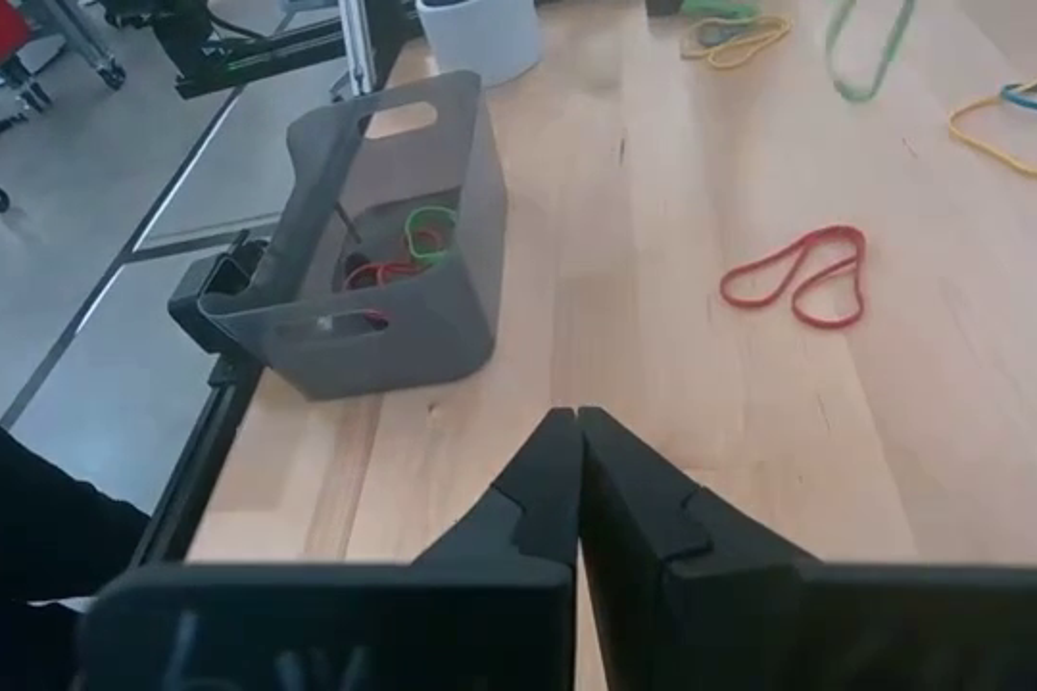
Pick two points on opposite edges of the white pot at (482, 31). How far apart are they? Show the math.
Physical size ≈ 9.5 cm
Edge pixels: (431, 43), (540, 43)
Size in pixels = 540 - 431 = 109 px
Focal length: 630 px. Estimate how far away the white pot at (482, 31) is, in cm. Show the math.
Depth = focal length × physical size / size in pixels = 630 × 9.5 / 109 = 54.9 cm
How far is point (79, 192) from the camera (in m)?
3.102
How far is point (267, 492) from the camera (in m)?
0.322
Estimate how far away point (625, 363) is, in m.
0.310
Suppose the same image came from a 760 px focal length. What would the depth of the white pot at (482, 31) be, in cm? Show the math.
Depth = focal length × physical size / size in pixels = 760 × 9.5 / 109 = 66.2 cm
